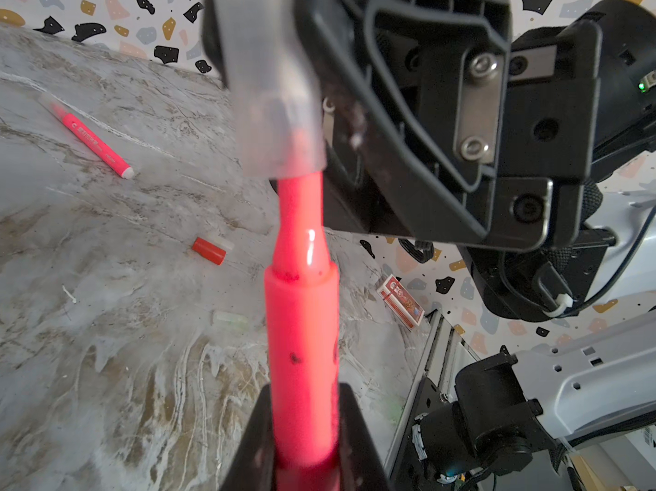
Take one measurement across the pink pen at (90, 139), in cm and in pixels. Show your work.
Actual size ≈ 14.9 cm
Endpoints: (40, 94), (131, 176)
Size in the image = sqrt((131 - 40)^2 + (176 - 94)^2) = 122 px
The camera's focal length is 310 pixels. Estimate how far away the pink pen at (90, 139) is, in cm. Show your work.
Depth = focal length * actual size / size in the image = 310 * 14.9 / 122 = 37.9 cm
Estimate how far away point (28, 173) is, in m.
0.306
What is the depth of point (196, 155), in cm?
49.9
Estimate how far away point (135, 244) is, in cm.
33.0
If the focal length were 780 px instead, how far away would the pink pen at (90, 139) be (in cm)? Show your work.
Depth = focal length * actual size / size in the image = 780 * 14.9 / 122 = 95.3 cm
